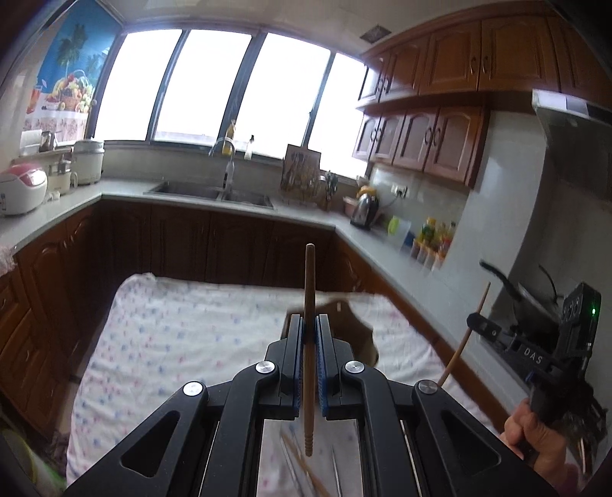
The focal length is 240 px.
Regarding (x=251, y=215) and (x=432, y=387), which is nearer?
(x=432, y=387)

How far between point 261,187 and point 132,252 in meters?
1.016

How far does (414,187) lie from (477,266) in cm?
84.3

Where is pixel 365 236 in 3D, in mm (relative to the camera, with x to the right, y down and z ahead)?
(337, -147, 1385)

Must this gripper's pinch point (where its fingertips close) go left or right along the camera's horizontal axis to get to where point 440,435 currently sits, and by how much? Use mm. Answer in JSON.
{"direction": "right", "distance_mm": 38}

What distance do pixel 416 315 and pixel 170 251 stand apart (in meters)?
1.216

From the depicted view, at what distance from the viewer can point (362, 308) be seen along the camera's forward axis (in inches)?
26.91

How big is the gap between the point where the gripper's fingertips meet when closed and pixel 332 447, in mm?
292

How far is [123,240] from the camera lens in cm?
102.6

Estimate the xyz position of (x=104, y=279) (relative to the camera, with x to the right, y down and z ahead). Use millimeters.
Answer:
(-1227, 108, 1041)

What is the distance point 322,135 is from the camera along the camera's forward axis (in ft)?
5.816

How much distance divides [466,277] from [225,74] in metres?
2.104

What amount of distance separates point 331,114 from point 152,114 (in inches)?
56.90

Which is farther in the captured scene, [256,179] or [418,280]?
[256,179]

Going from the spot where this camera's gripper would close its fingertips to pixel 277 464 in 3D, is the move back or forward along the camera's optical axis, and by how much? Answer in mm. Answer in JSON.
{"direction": "forward", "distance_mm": 108}

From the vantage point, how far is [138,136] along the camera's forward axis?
1.305m

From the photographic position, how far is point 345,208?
1.865m

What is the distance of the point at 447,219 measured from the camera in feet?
4.263

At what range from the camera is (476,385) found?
0.468m

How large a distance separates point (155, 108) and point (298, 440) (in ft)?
6.836

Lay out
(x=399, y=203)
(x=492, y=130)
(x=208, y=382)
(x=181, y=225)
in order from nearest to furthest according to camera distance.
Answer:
(x=208, y=382)
(x=492, y=130)
(x=181, y=225)
(x=399, y=203)

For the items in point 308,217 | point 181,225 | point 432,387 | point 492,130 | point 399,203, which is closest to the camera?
point 432,387

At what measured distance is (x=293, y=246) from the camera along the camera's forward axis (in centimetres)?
135.9

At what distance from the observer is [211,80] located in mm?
1321

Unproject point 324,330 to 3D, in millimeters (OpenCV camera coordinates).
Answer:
(7, 32, 106)

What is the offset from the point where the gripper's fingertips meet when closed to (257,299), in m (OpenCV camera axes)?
(-0.140, 0.069, 0.516)
